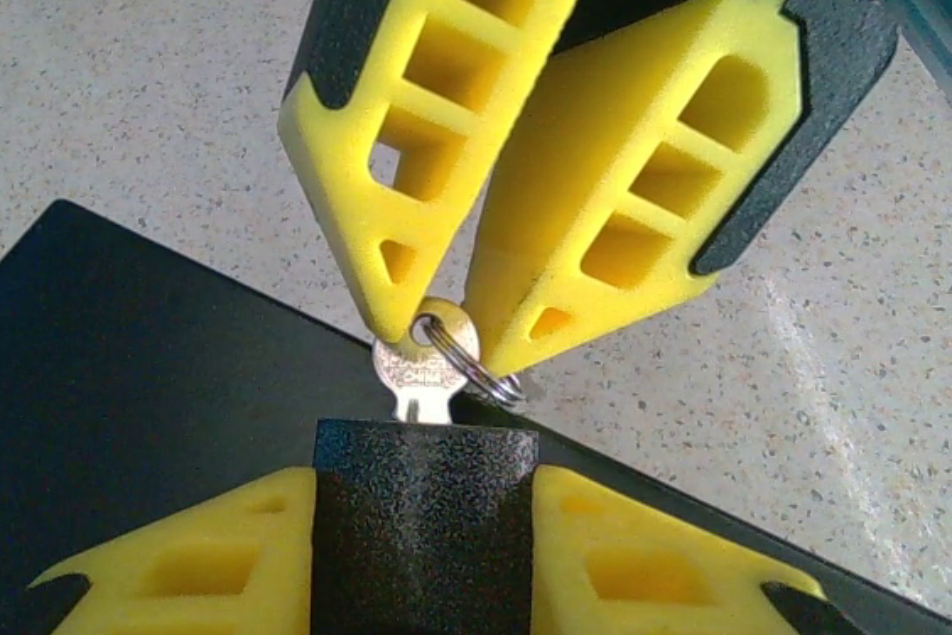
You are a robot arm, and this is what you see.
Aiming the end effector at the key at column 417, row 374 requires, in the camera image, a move up.
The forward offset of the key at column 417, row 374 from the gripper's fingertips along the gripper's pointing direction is 0.014 m.
